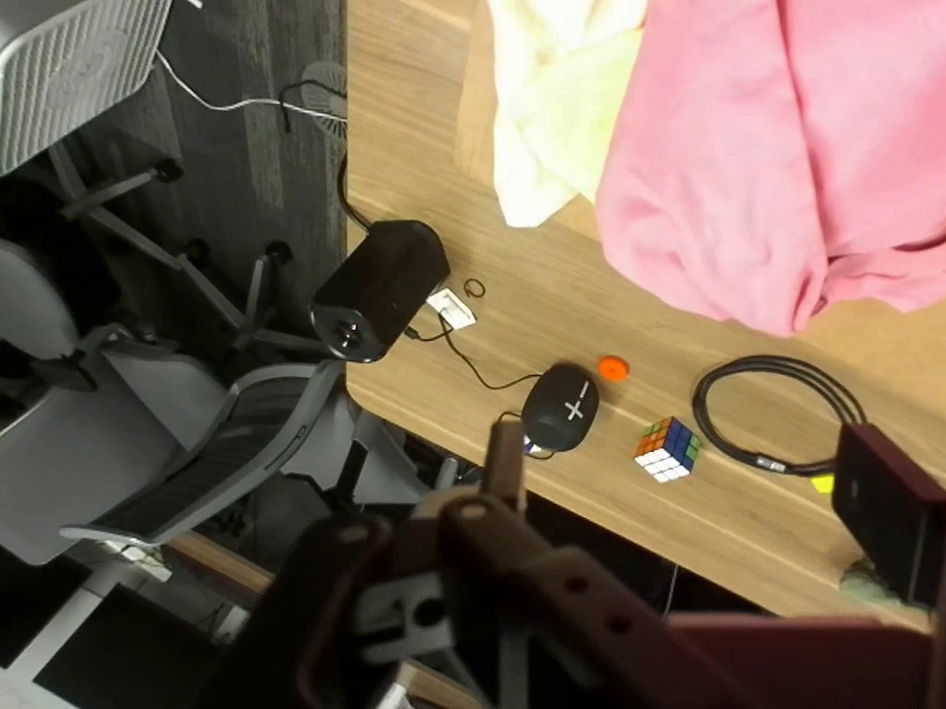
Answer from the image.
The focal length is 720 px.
**Question:** Would the puzzle cube seen at [668, 448] be narrow enough to fit between fingers spread 5.5 inches apart?
[1] Yes
[2] No
**Answer:** [1]

**Question:** how far and which way, in camera directions (left/right, up/down, forward/back), is the orange disc seen at [614, 368] from the puzzle cube seen at [668, 448]?
[1] left by 2.9 inches / up by 4.3 inches / back by 0.4 inches
[2] right by 2.9 inches / up by 4.3 inches / back by 0.4 inches
[3] right by 2.9 inches / down by 4.3 inches / back by 0.4 inches
[4] left by 2.9 inches / down by 4.3 inches / back by 0.4 inches
**Answer:** [1]

